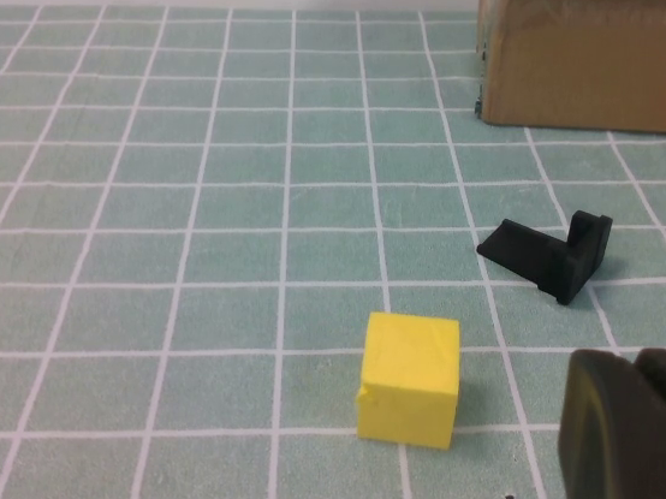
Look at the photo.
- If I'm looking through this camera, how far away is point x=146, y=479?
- The camera is 26.6 cm from point x=146, y=479.
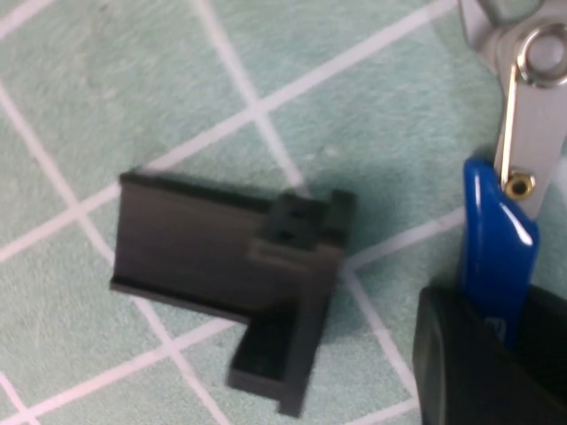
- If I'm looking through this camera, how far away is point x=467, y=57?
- The camera is 10.6 cm from point x=467, y=57.
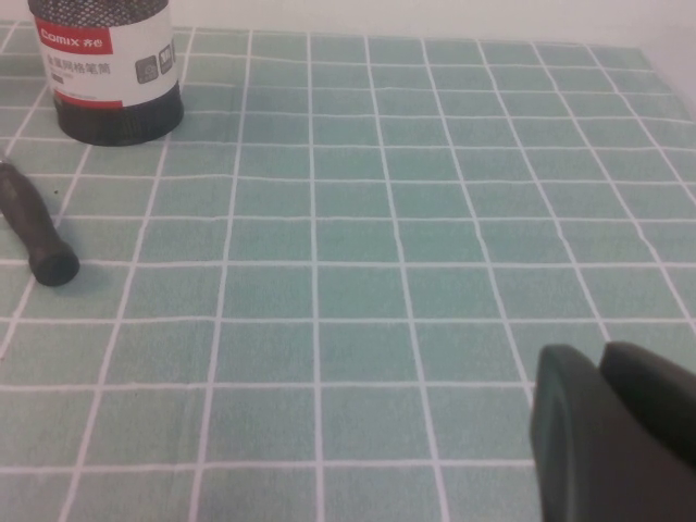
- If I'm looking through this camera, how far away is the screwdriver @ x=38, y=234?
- The camera is 34.4 cm from the screwdriver @ x=38, y=234.
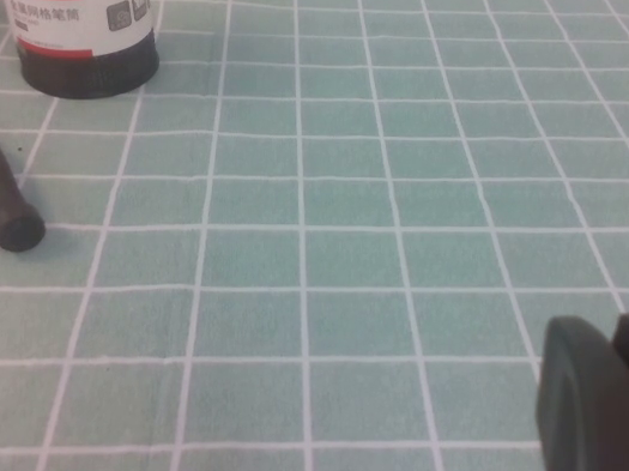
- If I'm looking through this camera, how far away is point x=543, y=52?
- The camera is 56.1 cm from point x=543, y=52.
